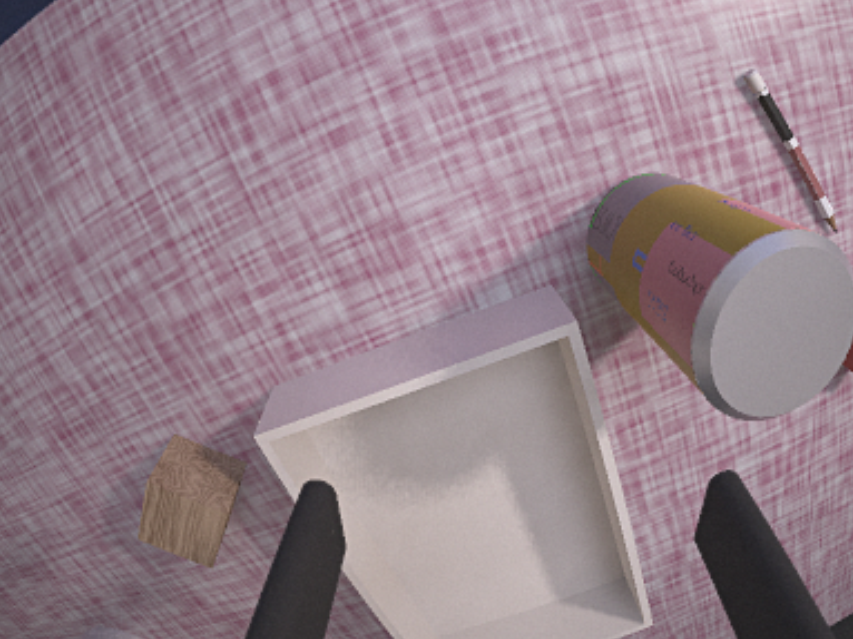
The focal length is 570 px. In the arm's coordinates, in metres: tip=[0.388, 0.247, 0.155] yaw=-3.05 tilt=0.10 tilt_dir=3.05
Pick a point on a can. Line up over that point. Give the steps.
Can: at (727, 292)
Going straight down, the gripper lands at: (458, 272)
Error right in the image: about 0.067 m
Error up in the image: about 0.030 m (as if seen from straight overhead; perspective puts the point's pixel below the landing spot)
Image right, in the arm's axes = (cos(yaw), sin(yaw)) = (cos(-3.05), sin(-3.05)) = (-0.996, -0.091)
Image up, in the arm's axes = (-sin(yaw), cos(yaw)) = (0.091, -0.996)
Move = error right * image right + error up * image up = 0.067 * (-0.996, -0.091) + 0.030 * (0.091, -0.996) = (-0.064, -0.036) m
Goal = tip + move = (0.388, 0.247) + (-0.064, -0.036) = (0.324, 0.211) m
Distance to move = sqrt((-0.064)^2 + (-0.036)^2) = 0.073 m
Lined up before the move (within 0.02 m)? 0.073 >= 0.02, so no
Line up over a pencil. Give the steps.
Pencil: at (789, 143)
Going straight down, the gripper lands at: (458, 272)
Error right in the image: about 0.167 m
Error up in the image: about 0.069 m
Image right, in the arm's axes = (cos(yaw), sin(yaw)) = (cos(-3.05), sin(-3.05)) = (-0.996, -0.091)
Image up, in the arm's axes = (-sin(yaw), cos(yaw)) = (0.091, -0.996)
Move = error right * image right + error up * image up = 0.167 * (-0.996, -0.091) + 0.069 * (0.091, -0.996) = (-0.160, -0.084) m
Goal = tip + move = (0.388, 0.247) + (-0.160, -0.084) = (0.228, 0.163) m
Distance to move = sqrt((-0.160)^2 + (-0.084)^2) = 0.181 m
Lined up before the move (within 0.02 m)? 0.181 >= 0.02, so no
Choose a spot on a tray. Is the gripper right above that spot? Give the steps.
Tray: at (471, 488)
Going straight down, the gripper lands at: (458, 272)
Error right in the image: about 0.004 m
Error up in the image: about -0.125 m
Image right, in the arm's axes = (cos(yaw), sin(yaw)) = (cos(-3.05), sin(-3.05)) = (-0.996, -0.091)
Image up, in the arm's axes = (-sin(yaw), cos(yaw)) = (0.091, -0.996)
Move = error right * image right + error up * image up = 0.004 * (-0.996, -0.091) + (-0.125) * (0.091, -0.996) = (-0.015, 0.124) m
Goal = tip + move = (0.388, 0.247) + (-0.015, 0.124) = (0.373, 0.371) m
Distance to move = sqrt((-0.015)^2 + 0.124^2) = 0.125 m
Lined up (within 0.02 m)? 0.125 >= 0.02, so no
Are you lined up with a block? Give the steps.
Block: at (190, 499)
Going straight down, the gripper lands at: (458, 272)
Error right in the image: about -0.139 m
Error up in the image: about -0.094 m
Image right, in the arm's axes = (cos(yaw), sin(yaw)) = (cos(-3.05), sin(-3.05)) = (-0.996, -0.091)
Image up, in the arm's axes = (-sin(yaw), cos(yaw)) = (0.091, -0.996)
Move = error right * image right + error up * image up = -0.139 * (-0.996, -0.091) + (-0.094) * (0.091, -0.996) = (0.130, 0.106) m
Goal = tip + move = (0.388, 0.247) + (0.130, 0.106) = (0.518, 0.353) m
Distance to move = sqrt(0.130^2 + 0.106^2) = 0.168 m
Lined up (within 0.02 m)? 0.168 >= 0.02, so no
